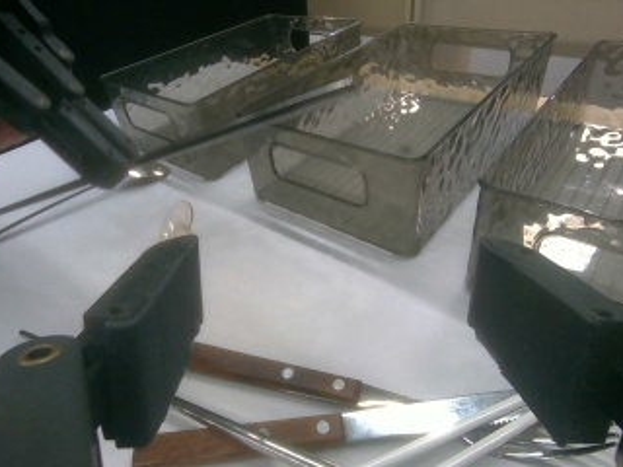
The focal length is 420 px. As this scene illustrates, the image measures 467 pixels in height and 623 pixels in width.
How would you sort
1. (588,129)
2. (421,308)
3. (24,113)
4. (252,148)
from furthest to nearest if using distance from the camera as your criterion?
1. (588,129)
2. (252,148)
3. (421,308)
4. (24,113)

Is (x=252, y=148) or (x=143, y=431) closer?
(x=143, y=431)

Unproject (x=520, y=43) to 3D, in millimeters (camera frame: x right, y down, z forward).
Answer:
(198, -180, 404)

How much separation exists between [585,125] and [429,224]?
0.23m

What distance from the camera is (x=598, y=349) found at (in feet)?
0.22

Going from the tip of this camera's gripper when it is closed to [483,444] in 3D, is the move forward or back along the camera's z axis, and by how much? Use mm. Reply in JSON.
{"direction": "forward", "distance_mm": 71}

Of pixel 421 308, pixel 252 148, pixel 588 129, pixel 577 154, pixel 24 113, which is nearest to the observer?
pixel 24 113

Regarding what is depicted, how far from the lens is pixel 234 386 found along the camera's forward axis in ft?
0.73

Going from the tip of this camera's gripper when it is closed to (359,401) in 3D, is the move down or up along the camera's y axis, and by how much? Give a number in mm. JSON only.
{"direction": "down", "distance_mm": 75}

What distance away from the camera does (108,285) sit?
0.965 ft

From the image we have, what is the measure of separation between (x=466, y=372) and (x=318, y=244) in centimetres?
13.2

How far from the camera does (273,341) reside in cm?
24.5

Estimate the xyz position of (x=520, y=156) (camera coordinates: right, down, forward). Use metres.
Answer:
(0.129, -0.047, 0.264)

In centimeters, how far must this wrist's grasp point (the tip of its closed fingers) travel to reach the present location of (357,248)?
19.0

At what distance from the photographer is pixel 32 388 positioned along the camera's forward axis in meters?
0.06

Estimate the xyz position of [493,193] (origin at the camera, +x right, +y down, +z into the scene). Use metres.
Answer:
(0.089, -0.020, 0.211)

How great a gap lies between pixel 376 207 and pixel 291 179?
0.298 feet

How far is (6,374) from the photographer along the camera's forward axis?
5.8 cm

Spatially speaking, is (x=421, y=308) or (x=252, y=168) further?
(x=252, y=168)

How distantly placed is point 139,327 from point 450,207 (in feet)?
0.91

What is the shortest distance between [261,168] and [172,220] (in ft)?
0.28

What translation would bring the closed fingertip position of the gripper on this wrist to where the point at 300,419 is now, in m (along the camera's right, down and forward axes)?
(-0.010, 0.079, 0.082)

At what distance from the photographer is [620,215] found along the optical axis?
302mm

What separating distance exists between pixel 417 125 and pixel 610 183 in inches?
6.88

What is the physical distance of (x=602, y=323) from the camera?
65mm

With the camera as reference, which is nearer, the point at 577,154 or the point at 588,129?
the point at 577,154

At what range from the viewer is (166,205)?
367mm
